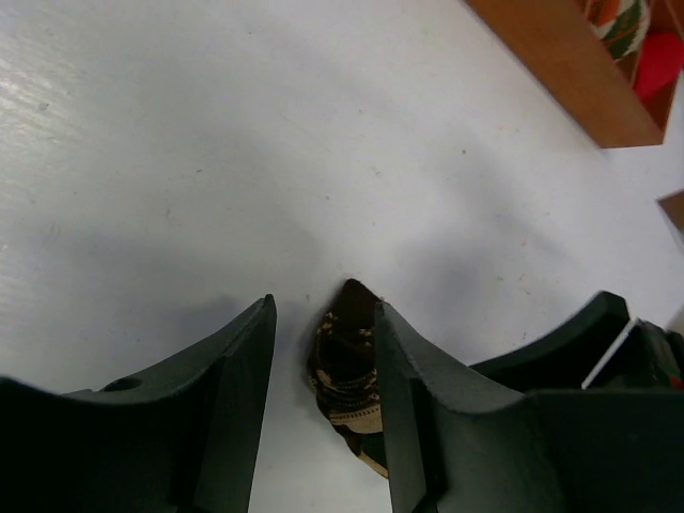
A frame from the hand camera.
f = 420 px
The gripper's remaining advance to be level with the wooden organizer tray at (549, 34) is 19 cm.
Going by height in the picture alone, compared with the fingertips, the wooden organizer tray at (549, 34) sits higher.
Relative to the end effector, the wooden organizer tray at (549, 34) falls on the right.
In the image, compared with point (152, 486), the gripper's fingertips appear higher.
